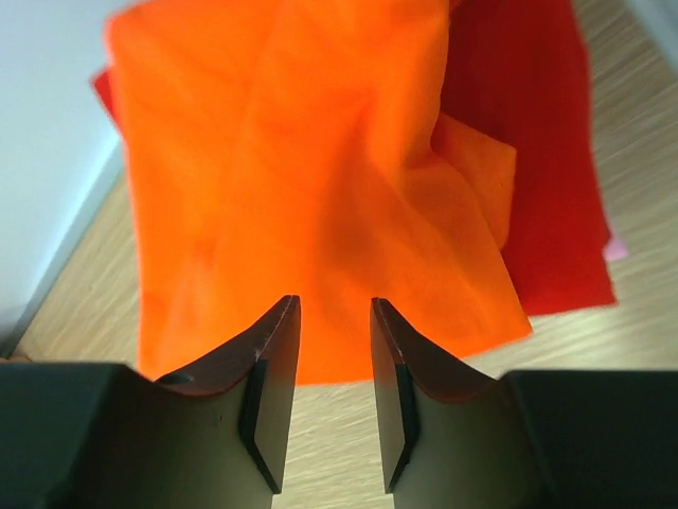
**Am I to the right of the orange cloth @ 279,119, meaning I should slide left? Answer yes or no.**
Yes.

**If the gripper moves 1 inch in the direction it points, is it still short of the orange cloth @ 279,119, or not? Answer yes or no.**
Yes.

